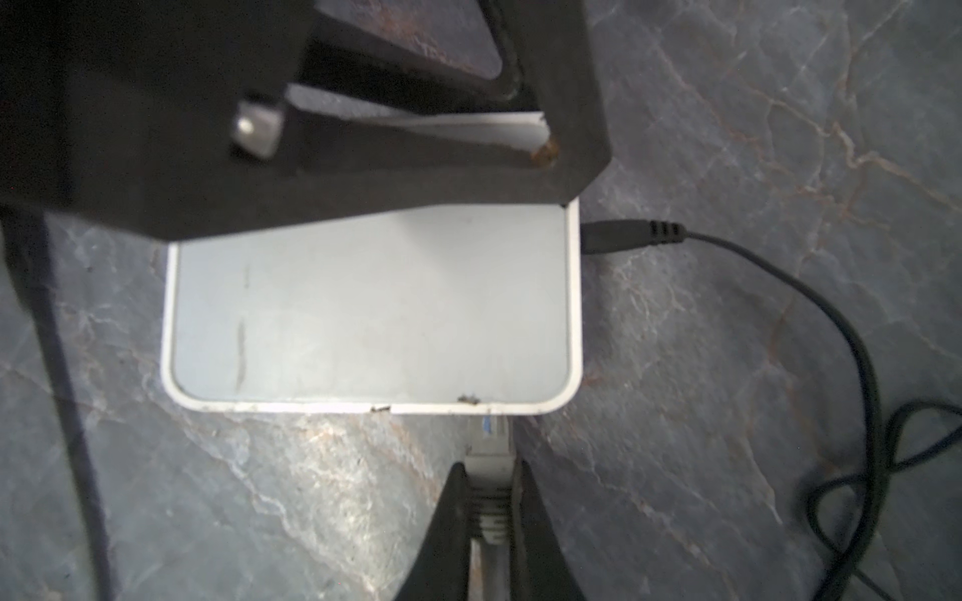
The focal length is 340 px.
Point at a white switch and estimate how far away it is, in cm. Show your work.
Pixel: (372, 312)
Endpoints: (164, 328), (580, 316)
Span in the image = √((580 − 164)² + (328 − 316)²) = 416 px
Physical span ≈ 10.3 cm
Distance = focal length × physical span / span in the image = 340 × 10.3 / 416 = 8.4 cm
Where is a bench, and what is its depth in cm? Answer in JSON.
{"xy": [729, 130], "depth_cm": 10.6}
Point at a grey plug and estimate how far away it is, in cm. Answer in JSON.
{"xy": [489, 442], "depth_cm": 8.6}
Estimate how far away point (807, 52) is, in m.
0.107
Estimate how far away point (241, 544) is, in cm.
10.1
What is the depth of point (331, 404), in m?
0.081
